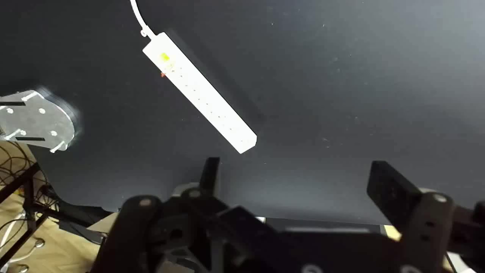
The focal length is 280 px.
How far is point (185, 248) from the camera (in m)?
0.115
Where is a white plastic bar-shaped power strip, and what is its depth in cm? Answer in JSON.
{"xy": [162, 51], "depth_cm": 58.4}
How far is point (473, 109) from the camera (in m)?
0.601
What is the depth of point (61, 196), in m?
0.960
